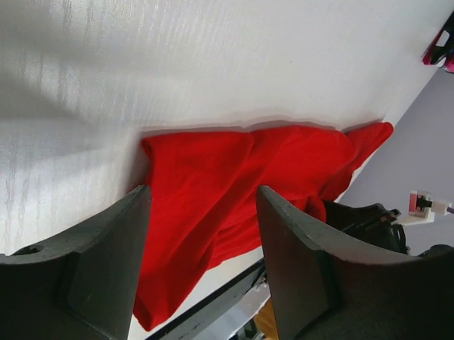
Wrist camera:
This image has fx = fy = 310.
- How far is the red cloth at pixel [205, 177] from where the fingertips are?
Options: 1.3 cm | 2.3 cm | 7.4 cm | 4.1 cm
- 7.4 cm
